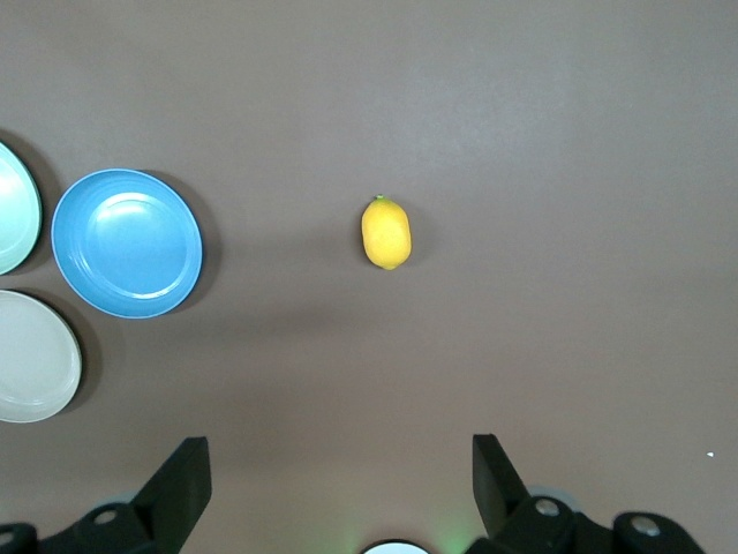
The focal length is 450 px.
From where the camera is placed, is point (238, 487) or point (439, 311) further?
point (238, 487)

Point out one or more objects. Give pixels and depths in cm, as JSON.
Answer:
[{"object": "lemon", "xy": [386, 231], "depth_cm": 52.7}, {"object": "blue plate", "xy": [128, 242], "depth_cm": 58.8}]

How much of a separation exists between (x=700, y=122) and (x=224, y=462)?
2.598ft

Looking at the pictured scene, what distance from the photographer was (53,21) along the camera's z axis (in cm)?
53.5

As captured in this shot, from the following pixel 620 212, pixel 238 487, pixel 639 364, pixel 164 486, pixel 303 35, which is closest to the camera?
pixel 164 486

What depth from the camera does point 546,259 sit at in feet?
1.924

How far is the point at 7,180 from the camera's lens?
56.1 centimetres

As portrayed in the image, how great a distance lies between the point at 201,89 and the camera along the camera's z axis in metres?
0.549

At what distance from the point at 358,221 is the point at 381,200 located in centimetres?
5.0

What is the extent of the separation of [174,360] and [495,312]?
45.5cm

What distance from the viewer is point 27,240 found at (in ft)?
1.884

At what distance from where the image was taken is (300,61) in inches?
21.22

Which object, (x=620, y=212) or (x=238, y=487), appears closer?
(x=620, y=212)

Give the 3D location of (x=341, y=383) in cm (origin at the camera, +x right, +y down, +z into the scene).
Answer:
(-4.3, 14.9, 63.5)

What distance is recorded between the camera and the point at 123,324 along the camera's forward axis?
623mm

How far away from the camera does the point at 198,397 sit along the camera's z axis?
64.6cm

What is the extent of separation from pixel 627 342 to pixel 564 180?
242mm

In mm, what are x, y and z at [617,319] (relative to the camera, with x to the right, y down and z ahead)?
(334, 55, 603)
